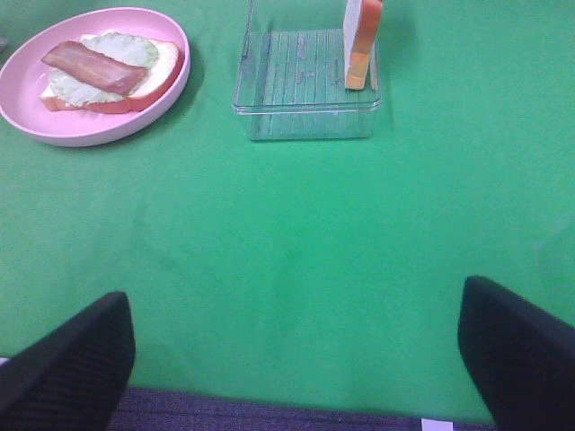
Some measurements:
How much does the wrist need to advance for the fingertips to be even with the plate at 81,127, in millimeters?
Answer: around 356 millimeters
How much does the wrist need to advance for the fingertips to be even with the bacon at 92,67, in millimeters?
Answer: around 385 millimeters
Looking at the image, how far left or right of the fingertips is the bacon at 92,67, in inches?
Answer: left 7.5 inches
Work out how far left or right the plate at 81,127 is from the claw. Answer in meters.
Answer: left 0.201 meters
